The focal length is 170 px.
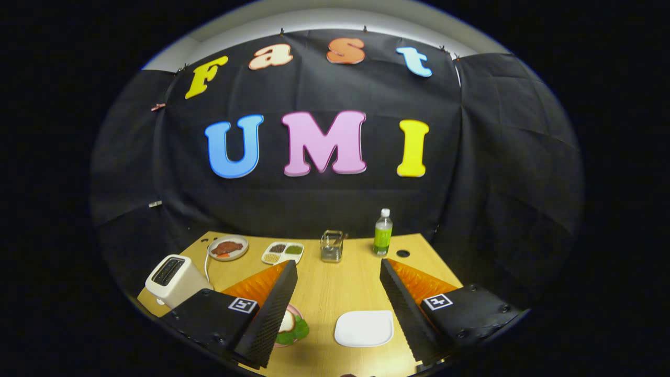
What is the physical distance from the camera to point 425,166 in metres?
0.784

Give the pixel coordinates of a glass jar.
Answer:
(332,246)

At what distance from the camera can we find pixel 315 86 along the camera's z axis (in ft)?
2.039

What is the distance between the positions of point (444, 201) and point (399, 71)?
866 millimetres

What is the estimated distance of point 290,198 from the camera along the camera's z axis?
770mm

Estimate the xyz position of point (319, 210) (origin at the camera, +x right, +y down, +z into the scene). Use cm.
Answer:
(-9.6, 7.9, 79.7)

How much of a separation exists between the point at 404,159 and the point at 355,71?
0.560m

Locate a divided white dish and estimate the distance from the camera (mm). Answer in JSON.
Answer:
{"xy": [283, 252], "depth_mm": 634}

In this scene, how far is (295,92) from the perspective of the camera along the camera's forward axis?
62.2cm

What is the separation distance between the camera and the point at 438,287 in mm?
82

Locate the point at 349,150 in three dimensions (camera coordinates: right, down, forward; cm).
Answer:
(4.3, -22.6, 72.1)

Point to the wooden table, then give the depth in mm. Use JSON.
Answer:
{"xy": [324, 293], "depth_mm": 435}

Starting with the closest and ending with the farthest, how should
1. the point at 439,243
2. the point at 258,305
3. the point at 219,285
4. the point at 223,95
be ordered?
the point at 258,305
the point at 219,285
the point at 223,95
the point at 439,243

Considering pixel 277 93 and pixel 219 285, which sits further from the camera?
pixel 277 93

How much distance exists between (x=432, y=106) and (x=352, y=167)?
22.76 inches

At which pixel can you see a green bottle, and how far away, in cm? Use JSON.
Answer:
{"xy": [383, 233], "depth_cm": 57.4}

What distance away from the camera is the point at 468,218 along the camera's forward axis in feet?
2.495

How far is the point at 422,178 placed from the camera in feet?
2.622

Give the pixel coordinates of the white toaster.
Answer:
(172, 279)

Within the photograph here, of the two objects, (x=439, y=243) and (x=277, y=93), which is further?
(x=439, y=243)

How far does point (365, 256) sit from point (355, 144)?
53.3cm

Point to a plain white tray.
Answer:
(364, 328)

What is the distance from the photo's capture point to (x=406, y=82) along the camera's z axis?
0.640 metres
